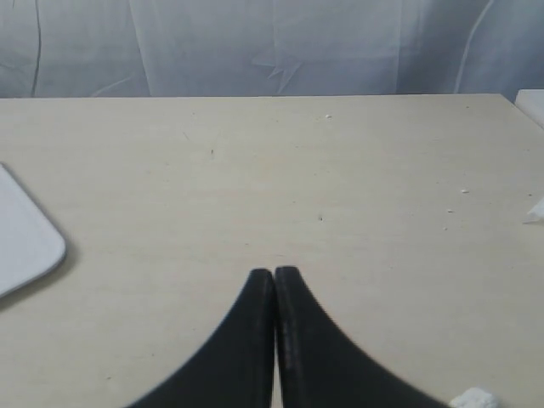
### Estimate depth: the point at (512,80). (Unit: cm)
Around 71.4 cm.

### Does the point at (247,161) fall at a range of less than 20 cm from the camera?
No.

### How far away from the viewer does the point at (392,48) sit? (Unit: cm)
Around 69.1 cm.

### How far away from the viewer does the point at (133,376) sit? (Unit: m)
Around 0.282 m.

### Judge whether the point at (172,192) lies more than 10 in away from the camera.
Yes.

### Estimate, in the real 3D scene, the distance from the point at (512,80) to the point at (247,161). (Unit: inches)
Around 20.0 in.

